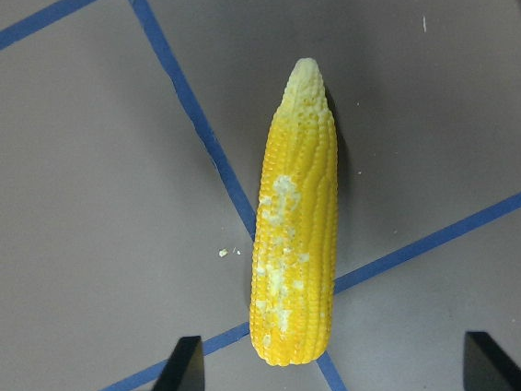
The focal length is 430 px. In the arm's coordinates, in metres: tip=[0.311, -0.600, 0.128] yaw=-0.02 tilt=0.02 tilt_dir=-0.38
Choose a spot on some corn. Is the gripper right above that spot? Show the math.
Corn: pixel (293, 266)
Where the gripper would land: (316, 271)
Gap right in the image ≈ -0.013 m
Gap up in the image ≈ 0.004 m
Image right, in the arm's axes = (cos(yaw), sin(yaw)) = (cos(-0.02), sin(-0.02)) = (1.000, -0.020)
Image up, in the arm's axes = (-sin(yaw), cos(yaw)) = (0.020, 1.000)
Move = gap right × image right + gap up × image up = -0.013 × (1.000, -0.020) + 0.004 × (0.020, 1.000) = (-0.013, 0.004) m
New position = tip + move = (0.311, -0.600) + (-0.013, 0.004) = (0.298, -0.596) m
Length of the move = √((-0.013)² + 0.004²) = 0.014 m
Lined up (within 0.02 m)? 0.014 < 0.02, so yes
